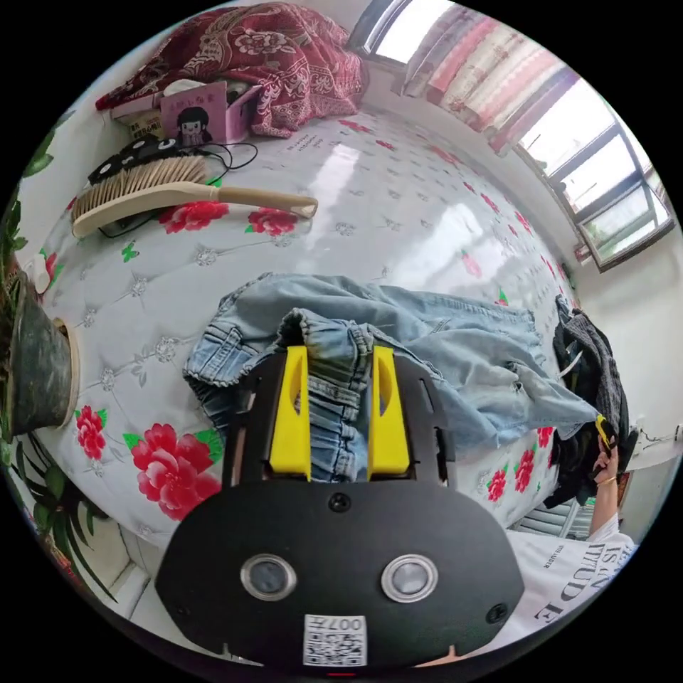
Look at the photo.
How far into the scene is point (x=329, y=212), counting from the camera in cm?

31.2 cm.

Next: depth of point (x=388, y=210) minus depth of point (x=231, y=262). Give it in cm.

12.9 cm.

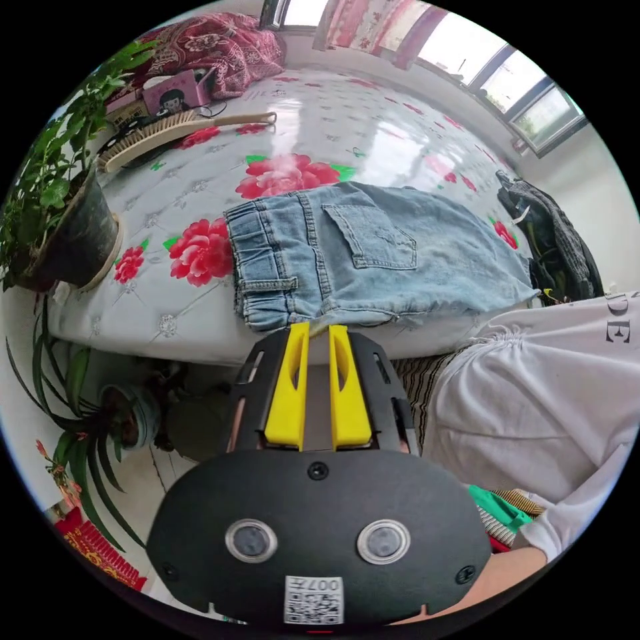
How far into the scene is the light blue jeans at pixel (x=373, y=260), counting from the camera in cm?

25.1 cm.

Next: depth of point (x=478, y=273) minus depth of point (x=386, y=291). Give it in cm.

5.7 cm.

